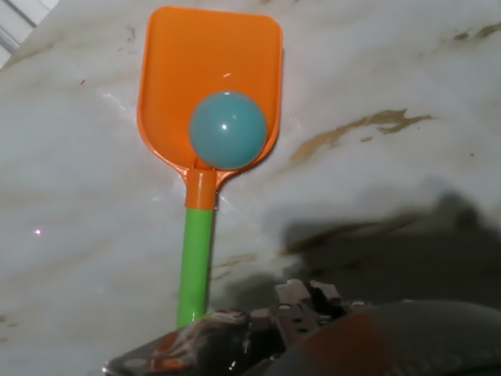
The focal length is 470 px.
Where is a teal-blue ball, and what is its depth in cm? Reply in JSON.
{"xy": [228, 120], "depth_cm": 30.9}
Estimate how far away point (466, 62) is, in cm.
36.0
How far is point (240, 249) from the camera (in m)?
0.368
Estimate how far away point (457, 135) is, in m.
0.362
